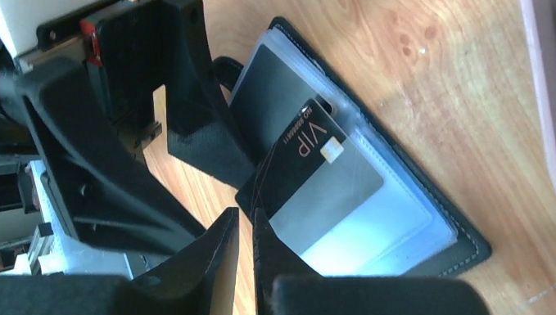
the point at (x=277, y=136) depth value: 20.0 cm
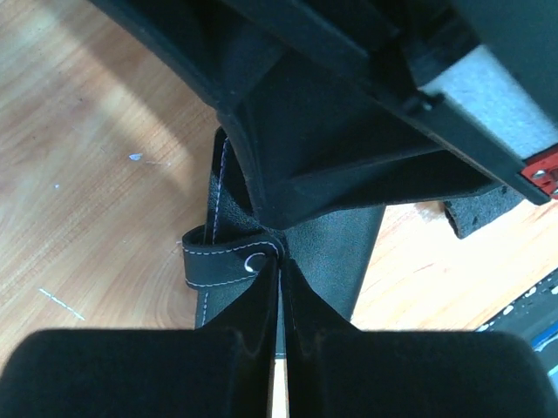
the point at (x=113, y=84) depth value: 12.1 cm
